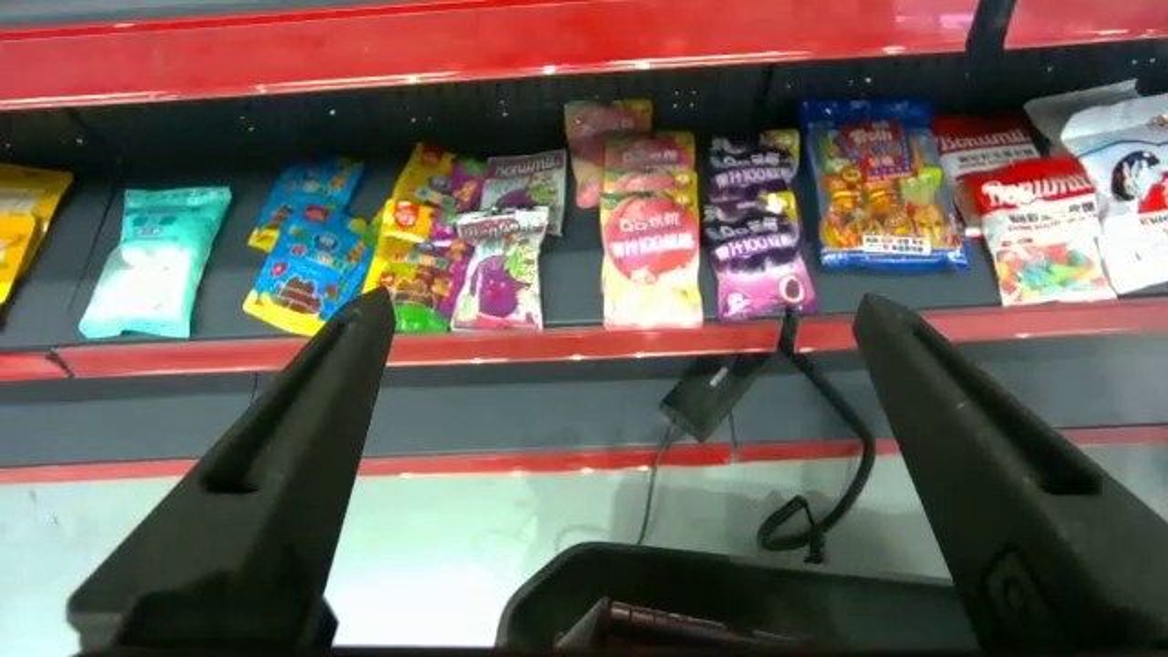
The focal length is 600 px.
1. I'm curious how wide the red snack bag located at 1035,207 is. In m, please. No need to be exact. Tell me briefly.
0.12 meters wide.
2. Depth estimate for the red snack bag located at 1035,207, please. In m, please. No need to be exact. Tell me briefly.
Roughly 0.66 meters from the viewpoint.
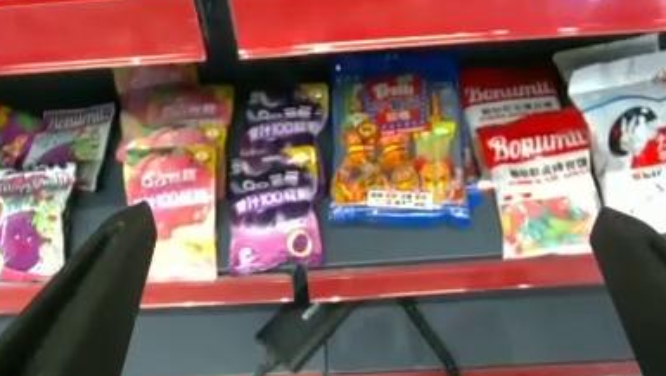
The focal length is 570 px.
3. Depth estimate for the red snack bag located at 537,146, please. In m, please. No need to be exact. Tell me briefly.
Roughly 0.65 meters from the viewpoint.
